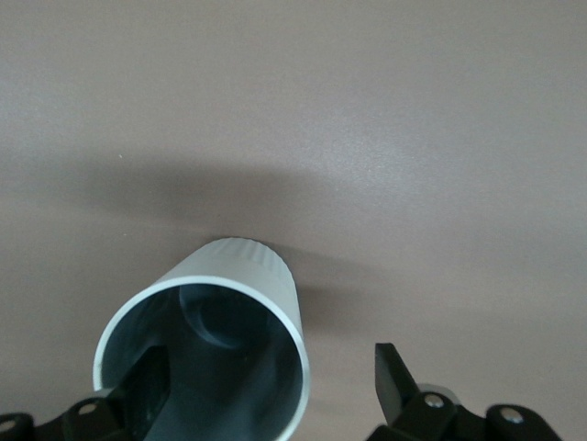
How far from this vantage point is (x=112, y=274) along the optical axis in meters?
0.221

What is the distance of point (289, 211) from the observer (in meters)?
0.217

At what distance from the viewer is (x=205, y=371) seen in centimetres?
19.7

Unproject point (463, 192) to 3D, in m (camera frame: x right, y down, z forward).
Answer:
(0.103, -0.018, 0.216)

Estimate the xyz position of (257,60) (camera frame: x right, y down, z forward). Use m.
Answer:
(-0.022, -0.093, 0.203)

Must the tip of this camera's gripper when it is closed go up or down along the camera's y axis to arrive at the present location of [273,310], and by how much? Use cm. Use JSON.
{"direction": "up", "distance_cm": 2.7}

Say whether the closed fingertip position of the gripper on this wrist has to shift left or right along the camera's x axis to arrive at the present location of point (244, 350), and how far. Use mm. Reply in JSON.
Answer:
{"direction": "left", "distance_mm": 22}

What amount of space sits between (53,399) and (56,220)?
0.120 meters

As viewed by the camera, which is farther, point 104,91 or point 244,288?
point 104,91

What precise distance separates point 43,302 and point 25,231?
0.046 m

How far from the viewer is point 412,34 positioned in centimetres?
20.2

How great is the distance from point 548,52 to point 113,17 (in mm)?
251

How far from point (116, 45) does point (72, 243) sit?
12.1cm

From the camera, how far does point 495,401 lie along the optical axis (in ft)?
0.778

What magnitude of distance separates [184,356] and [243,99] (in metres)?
0.150

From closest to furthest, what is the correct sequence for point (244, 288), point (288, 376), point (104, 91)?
point (244, 288) → point (288, 376) → point (104, 91)

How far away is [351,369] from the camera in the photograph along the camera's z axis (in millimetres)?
233

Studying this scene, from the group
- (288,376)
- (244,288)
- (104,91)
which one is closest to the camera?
(244,288)

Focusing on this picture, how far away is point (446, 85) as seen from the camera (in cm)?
20.7

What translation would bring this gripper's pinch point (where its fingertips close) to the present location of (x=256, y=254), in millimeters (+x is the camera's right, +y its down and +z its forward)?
(-10, -43, 25)

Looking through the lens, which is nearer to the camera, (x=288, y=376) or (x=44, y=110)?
(x=288, y=376)

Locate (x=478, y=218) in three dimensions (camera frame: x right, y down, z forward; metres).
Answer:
(0.113, -0.002, 0.219)

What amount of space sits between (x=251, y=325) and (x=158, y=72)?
162mm

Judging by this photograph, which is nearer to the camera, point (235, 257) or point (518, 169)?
point (235, 257)

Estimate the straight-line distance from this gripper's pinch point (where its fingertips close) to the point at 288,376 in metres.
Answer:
0.015

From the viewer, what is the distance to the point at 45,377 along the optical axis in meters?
0.230

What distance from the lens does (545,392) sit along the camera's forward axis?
23.7cm
